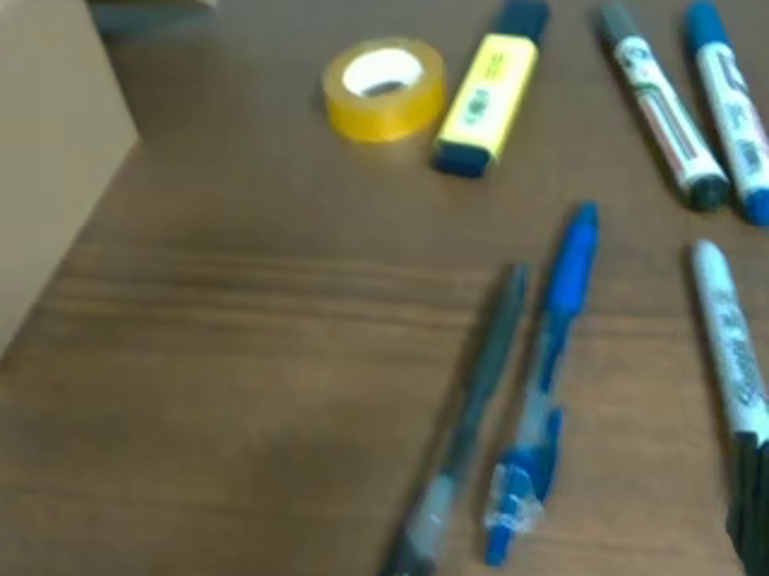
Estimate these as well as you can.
### distance left right from fingers to the yellow highlighter? A rough figure will do.
Right 45 millimetres

### how far forward along the tool axis is the yellow highlighter relative to the finger tips
A rough figure will do.
238 millimetres

